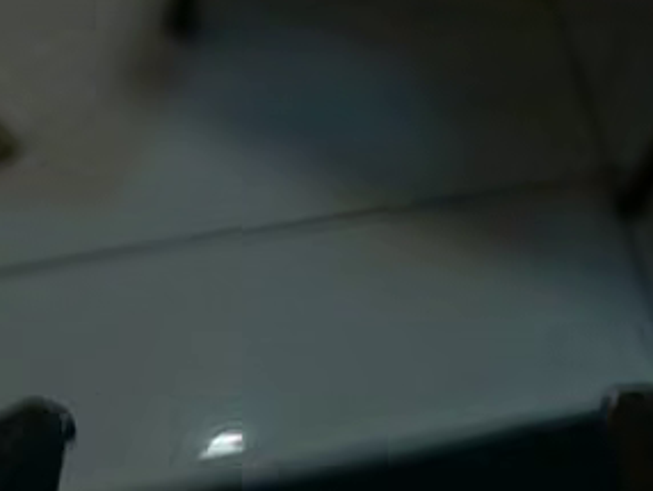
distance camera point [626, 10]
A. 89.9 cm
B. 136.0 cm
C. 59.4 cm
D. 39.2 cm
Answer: A.
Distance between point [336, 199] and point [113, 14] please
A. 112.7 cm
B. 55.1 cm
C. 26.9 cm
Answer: C.
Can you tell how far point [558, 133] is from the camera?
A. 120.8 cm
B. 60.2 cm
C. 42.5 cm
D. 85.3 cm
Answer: D.
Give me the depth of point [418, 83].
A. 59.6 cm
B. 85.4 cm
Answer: B.
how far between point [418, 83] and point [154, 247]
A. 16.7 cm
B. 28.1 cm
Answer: B.
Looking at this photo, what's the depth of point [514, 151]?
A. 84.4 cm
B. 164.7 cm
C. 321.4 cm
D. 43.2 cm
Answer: A.
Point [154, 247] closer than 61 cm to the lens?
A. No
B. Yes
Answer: A.
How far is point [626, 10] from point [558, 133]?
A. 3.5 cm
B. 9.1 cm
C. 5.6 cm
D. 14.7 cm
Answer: D.
